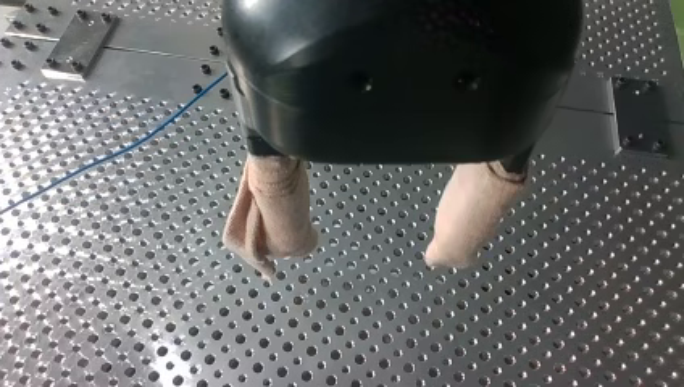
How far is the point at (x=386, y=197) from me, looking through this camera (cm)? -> ~48 centimeters
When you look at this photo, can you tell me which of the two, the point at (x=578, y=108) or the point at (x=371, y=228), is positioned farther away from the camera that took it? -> the point at (x=578, y=108)
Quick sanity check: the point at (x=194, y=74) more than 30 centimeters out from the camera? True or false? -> true
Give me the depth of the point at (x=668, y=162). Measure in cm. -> ~50 centimeters
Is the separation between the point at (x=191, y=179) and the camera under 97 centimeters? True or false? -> true
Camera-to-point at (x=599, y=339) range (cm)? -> ~41 centimeters
